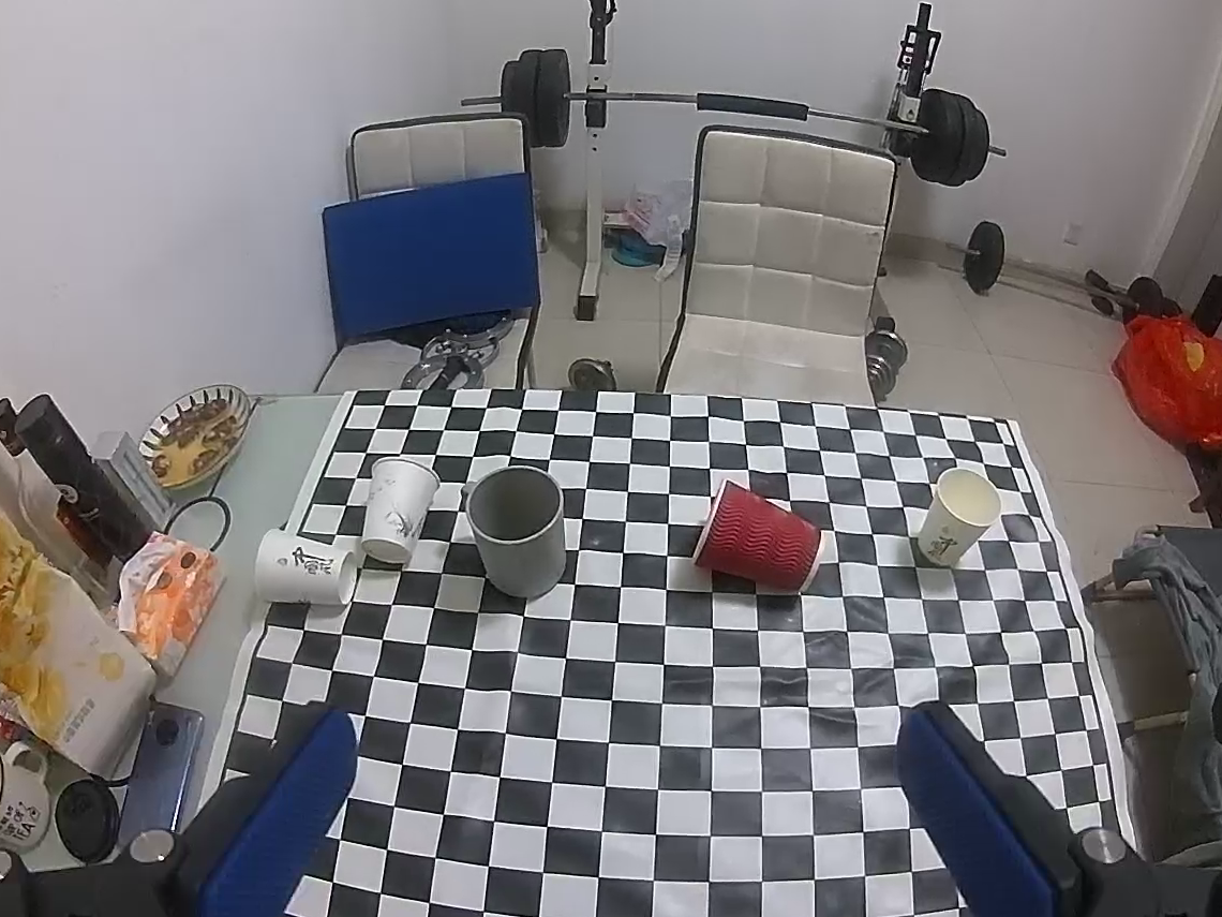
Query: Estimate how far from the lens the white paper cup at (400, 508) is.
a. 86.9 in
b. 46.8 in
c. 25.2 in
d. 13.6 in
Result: c
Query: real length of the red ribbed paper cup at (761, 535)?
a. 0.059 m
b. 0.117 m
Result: b
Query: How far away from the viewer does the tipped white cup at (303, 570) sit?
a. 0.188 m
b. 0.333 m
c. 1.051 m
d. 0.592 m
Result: d
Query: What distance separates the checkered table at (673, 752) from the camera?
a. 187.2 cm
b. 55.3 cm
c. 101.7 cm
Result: b
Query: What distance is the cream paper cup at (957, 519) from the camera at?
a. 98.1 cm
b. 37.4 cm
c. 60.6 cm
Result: c
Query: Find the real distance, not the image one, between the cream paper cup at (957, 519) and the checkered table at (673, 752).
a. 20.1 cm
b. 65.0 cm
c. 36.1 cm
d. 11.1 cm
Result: c
